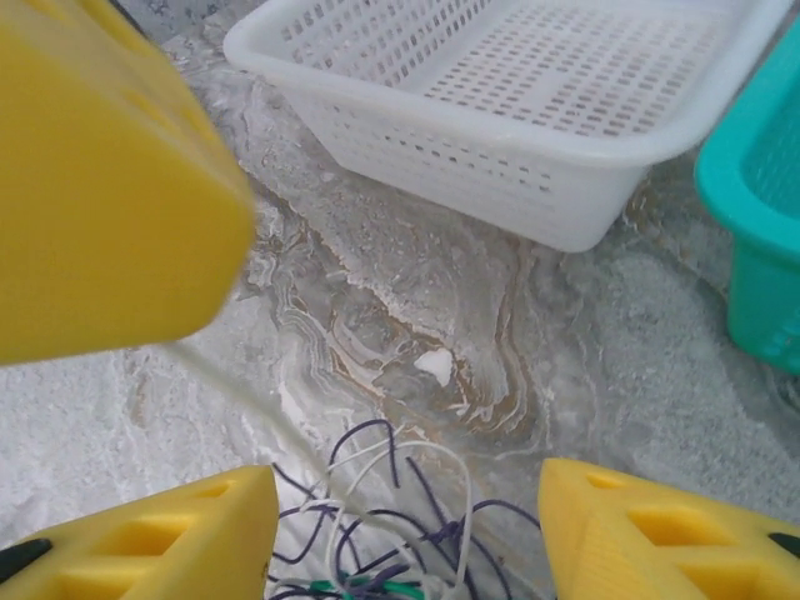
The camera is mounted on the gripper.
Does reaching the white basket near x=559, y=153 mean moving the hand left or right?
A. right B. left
A
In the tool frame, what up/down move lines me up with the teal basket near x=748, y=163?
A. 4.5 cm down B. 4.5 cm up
B
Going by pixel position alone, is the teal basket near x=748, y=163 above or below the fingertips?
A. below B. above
B
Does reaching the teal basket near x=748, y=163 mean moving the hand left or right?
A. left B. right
B
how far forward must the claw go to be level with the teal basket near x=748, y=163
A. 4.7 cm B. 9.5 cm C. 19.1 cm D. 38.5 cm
B
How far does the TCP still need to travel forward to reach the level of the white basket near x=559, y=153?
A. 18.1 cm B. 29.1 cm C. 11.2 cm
C
